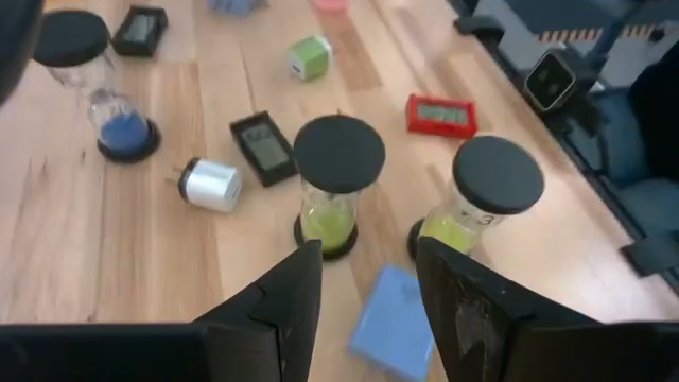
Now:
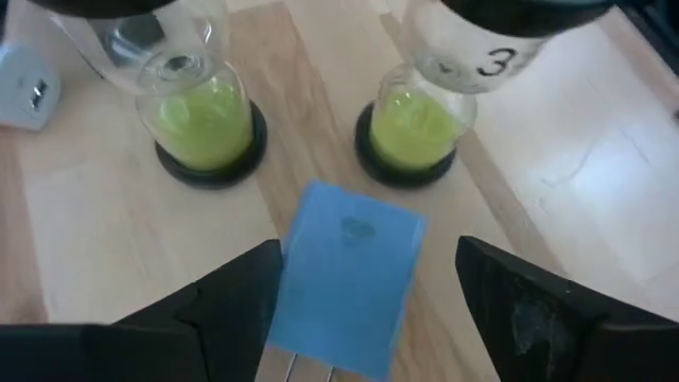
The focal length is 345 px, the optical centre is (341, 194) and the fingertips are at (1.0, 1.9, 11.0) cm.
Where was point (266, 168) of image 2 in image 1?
[354, 253]
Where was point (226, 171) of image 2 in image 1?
[334, 252]
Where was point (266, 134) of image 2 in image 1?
[356, 232]
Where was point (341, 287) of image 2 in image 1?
[399, 328]
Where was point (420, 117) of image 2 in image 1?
[450, 234]
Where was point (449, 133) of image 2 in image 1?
[465, 245]
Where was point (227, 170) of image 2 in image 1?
[335, 252]
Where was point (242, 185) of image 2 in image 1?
[339, 261]
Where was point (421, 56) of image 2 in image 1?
[452, 206]
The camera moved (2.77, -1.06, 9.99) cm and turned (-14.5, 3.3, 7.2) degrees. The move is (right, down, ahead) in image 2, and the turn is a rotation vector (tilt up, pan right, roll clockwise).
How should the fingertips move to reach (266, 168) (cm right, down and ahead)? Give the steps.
Same point in image 1: (354, 253)
Lens distortion: small
Without the rotation = (354, 253) rotated by (14.5, -3.3, -7.2) degrees = (336, 164)
Shift in x = 336 - 266 = 70 px
Pixels from centre = 336 - 341 = -5 px
Depth = (focal length · move right - pixels from centre · move ahead) / shift = (345 · 2.77 - (-5) · 9.99) / 70 = (955.65 - (-49.95)) / 70 = 1005.6 / 70 = 14.4 cm
Right of the camera = (x - centre x) · depth / focal length = (266 - 341) · 14.4 / 345 = -3.1 cm
Down from the camera = (y - centre y) · depth / focal length = (168 - 194) · 14.4 / 345 = -1.1 cm
From the fingertips = (right, down, depth) - fingertips = (-3.1, -1.1, 14.4) - (1.0, 1.9, 11.0) = (-4.1, -3.0, 3.4) cm
Between the fingers? no
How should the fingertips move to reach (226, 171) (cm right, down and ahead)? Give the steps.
Same point in image 1: (334, 252)
Lens distortion: small
Without the rotation = (334, 252) rotated by (14.5, -3.3, -7.2) degrees = (316, 166)
Shift in x = 316 - 226 = 90 px
Pixels from centre = 316 - 341 = -25 px
Depth = (focal length · move right - pixels from centre · move ahead) / shift = (345 · 2.77 - (-25) · 9.99) / 90 = (955.65 - (-249.75)) / 90 = 1205.4 / 90 = 13.4 cm
Right of the camera = (x - centre x) · depth / focal length = (226 - 341) · 13.4 / 345 = -4.5 cm
Down from the camera = (y - centre y) · depth / focal length = (171 - 194) · 13.4 / 345 = -0.9 cm
From the fingertips = (right, down, depth) - fingertips = (-4.5, -0.9, 13.4) - (1.0, 1.9, 11.0) = (-5.5, -2.8, 2.4) cm
Between the fingers? no
